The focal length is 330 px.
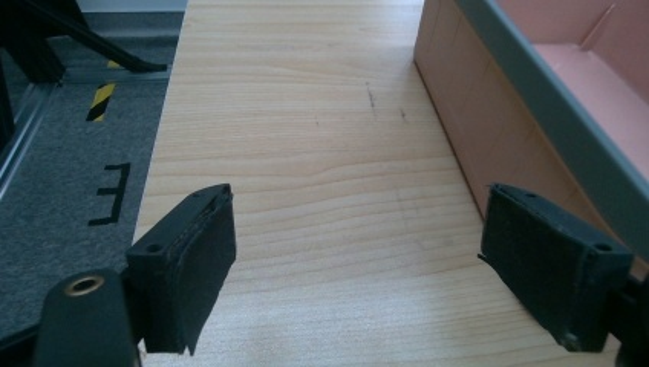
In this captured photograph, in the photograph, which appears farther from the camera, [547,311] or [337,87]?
[337,87]

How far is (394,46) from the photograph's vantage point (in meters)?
0.295

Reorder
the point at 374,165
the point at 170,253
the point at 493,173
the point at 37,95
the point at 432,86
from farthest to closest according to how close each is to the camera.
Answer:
1. the point at 37,95
2. the point at 432,86
3. the point at 374,165
4. the point at 493,173
5. the point at 170,253

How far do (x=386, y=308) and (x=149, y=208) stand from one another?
138mm

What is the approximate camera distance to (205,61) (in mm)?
268

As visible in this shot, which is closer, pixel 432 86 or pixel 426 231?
pixel 426 231

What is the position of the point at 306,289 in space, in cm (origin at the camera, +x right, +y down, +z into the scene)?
(-0.9, 5.2, 16.2)

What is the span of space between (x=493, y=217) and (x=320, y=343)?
0.316 feet

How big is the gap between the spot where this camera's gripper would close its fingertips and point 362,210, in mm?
79

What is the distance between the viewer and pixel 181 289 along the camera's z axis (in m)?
0.066

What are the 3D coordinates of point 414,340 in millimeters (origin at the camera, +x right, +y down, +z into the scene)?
(41, 71, 151)

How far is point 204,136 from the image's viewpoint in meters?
0.219

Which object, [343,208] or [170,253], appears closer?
[170,253]

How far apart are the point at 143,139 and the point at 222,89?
2.932 ft

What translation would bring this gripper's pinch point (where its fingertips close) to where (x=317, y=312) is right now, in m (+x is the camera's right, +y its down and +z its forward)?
(-0.013, 0.053, 0.042)

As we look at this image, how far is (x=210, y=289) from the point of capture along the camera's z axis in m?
0.080

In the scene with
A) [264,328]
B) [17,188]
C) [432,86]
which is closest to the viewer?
[264,328]

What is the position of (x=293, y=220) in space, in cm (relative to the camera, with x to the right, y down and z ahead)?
(-1.8, 2.1, 18.5)

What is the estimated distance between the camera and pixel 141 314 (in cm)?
6.5

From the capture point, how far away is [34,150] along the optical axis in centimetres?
96.4

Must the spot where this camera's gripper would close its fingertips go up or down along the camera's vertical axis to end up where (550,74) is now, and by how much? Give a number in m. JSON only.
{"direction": "up", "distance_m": 0.049}

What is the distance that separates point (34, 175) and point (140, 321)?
114.9cm

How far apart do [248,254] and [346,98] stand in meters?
0.138

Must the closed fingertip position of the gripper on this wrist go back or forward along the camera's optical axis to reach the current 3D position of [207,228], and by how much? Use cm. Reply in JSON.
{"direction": "back", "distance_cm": 3.5}

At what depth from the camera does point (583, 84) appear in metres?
0.275

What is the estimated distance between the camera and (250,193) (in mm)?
194

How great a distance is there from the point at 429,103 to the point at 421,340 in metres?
0.169
